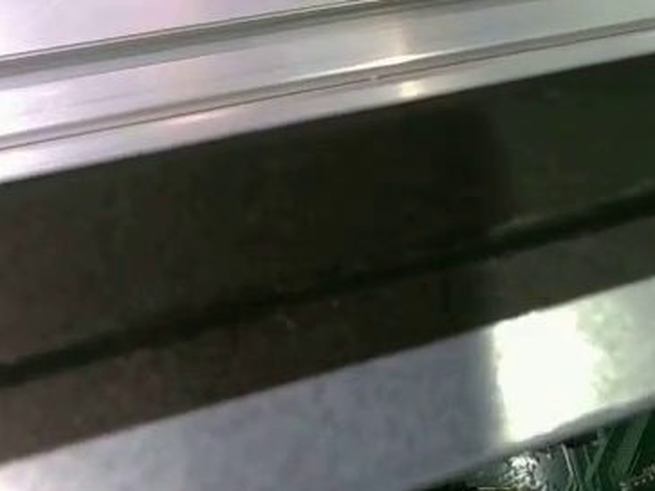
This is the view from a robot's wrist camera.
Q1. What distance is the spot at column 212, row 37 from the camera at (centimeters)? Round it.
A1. 21cm, roughly.

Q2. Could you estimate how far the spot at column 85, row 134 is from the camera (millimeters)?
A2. I'd estimate 201mm.

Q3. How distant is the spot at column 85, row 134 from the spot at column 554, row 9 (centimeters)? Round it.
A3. About 15cm.

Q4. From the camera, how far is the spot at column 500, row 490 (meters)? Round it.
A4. 0.19m, roughly.

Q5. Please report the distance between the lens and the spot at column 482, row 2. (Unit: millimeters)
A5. The spot at column 482, row 2 sits about 225mm away.

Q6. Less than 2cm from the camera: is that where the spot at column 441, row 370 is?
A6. Nope.

